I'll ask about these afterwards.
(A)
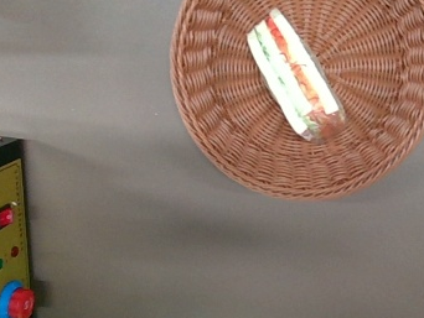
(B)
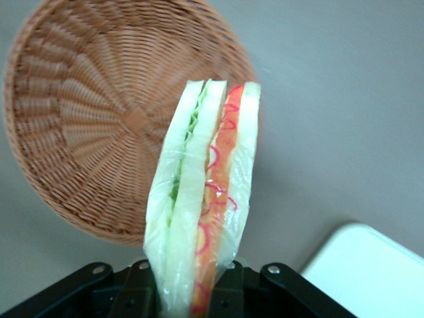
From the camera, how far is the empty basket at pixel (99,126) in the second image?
~33 cm.

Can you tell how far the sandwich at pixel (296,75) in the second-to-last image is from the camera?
~48 cm.

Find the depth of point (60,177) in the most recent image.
~33 cm.

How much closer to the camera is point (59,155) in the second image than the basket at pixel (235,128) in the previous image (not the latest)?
26 cm.

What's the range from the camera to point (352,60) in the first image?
~55 cm.

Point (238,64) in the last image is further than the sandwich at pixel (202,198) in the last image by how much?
~14 cm.

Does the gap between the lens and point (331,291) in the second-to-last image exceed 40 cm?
Yes.

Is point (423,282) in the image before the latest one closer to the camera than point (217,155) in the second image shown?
No.

